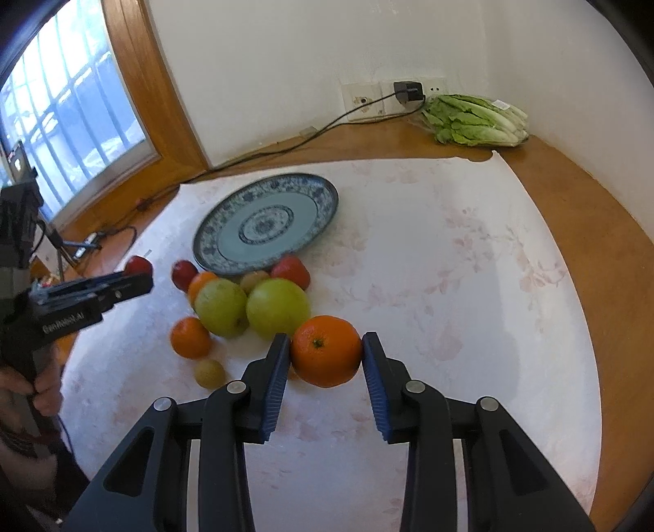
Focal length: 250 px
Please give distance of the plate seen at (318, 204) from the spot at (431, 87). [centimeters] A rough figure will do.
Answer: approx 47 cm
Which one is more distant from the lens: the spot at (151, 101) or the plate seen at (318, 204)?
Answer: The spot at (151, 101) is farther.
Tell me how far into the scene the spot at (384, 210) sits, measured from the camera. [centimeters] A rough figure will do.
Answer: Close to 26 cm.
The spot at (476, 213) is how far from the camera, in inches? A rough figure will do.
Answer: Depth: 9 in.
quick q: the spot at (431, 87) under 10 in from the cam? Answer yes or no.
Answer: No
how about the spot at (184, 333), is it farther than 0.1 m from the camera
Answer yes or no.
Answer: Yes
